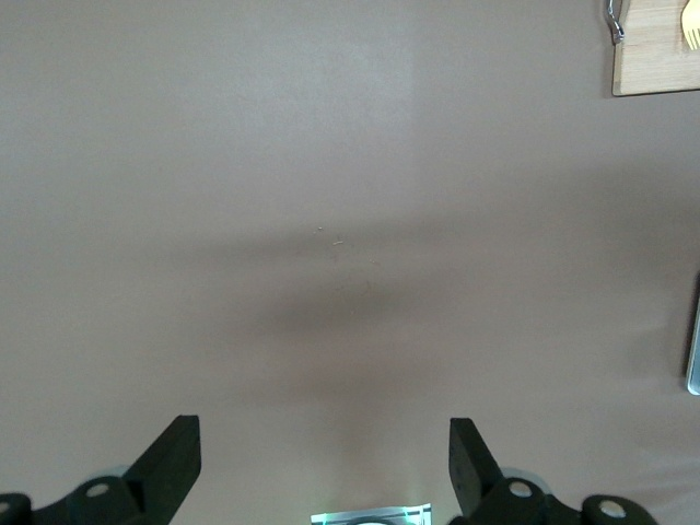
### What margin of depth does the spot at pixel <378, 76> have over the spot at pixel <492, 485>?
A. 54 millimetres B. 201 millimetres C. 389 millimetres D. 104 millimetres
C

### What margin of depth does the spot at pixel <362, 486> have over the spot at pixel <669, 119>?
A. 138 millimetres B. 76 millimetres C. 254 millimetres
A

### What margin of depth does the spot at pixel <405, 406> have over the spot at pixel <27, 185>?
A. 122 millimetres B. 57 millimetres
A

### Let me know whether the cutting board at <654, 48> is farther from the camera than 700 millimetres.
A. No B. Yes
A

### Estimate the camera's range to the spot at pixel <477, 360>.
A. 145 millimetres B. 620 millimetres C. 70 millimetres D. 299 millimetres
B

### In the actual world, the cutting board at <654, 48> is how far from the spot at pixel <477, 360>?
A. 867 millimetres B. 453 millimetres C. 1658 millimetres D. 237 millimetres
B

### Distance of the spot at pixel <378, 76> relative to the spot at pixel <669, 119>?
A. 611 millimetres B. 233 millimetres C. 377 millimetres D. 144 millimetres
C

